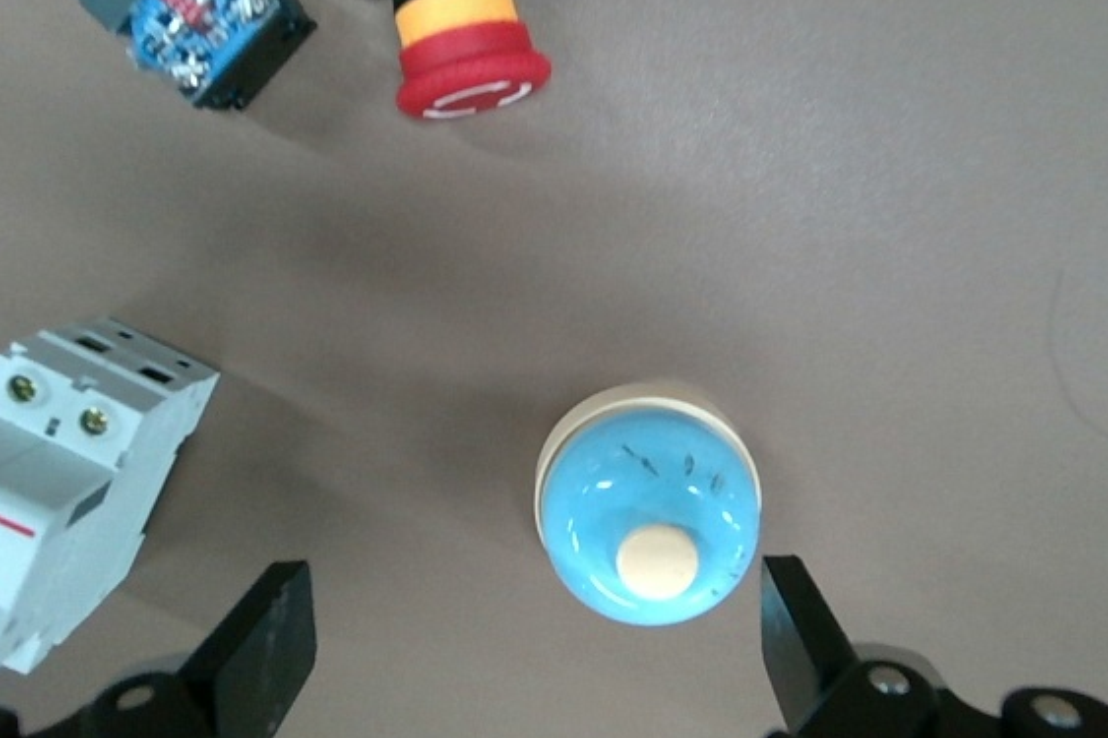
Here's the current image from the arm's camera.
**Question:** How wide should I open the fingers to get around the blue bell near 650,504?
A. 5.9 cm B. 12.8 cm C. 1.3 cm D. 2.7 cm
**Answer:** A

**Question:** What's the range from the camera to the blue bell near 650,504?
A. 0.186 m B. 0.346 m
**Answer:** A

